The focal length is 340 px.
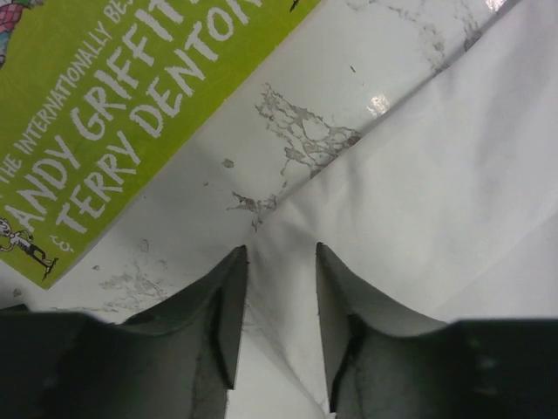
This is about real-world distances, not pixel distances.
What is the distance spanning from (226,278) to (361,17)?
4.55 inches

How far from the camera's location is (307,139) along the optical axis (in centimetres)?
15.0

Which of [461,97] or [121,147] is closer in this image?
[121,147]

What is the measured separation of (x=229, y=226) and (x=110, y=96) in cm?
8.0

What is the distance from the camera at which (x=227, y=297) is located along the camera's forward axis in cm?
9.6

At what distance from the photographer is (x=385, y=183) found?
15.9cm

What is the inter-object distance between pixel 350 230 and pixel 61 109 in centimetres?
12.4

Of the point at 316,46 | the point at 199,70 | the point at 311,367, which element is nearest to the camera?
the point at 199,70

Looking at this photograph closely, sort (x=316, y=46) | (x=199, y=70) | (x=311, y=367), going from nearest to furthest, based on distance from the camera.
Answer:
(x=199, y=70), (x=316, y=46), (x=311, y=367)

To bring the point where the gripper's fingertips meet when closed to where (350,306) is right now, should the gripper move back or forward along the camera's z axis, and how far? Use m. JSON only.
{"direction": "back", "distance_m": 0.068}

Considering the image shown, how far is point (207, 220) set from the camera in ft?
0.516

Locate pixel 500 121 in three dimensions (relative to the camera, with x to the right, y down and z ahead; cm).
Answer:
(9.9, -4.1, 15.5)

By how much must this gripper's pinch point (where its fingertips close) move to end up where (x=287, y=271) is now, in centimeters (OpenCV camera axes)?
(0.3, 1.1, 1.9)

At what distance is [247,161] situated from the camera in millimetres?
151

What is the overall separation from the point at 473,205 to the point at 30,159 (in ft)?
0.590

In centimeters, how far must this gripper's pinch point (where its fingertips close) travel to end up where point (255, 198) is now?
2.8

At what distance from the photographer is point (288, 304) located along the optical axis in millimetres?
174

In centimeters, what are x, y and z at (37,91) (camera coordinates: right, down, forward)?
(-6.7, -3.3, 9.2)

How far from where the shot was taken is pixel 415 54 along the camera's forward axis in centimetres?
14.3

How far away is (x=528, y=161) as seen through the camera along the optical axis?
0.161 meters

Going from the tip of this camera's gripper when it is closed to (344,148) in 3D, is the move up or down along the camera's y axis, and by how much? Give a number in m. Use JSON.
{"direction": "up", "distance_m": 0.046}

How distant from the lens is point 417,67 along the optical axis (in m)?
0.145

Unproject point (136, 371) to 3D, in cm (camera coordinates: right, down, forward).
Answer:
(-2.0, 2.2, 4.6)

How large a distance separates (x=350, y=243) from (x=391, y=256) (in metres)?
0.022

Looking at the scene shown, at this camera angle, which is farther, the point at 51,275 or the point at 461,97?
the point at 461,97

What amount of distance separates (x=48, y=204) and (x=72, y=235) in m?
0.011

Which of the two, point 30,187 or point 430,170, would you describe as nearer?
point 30,187
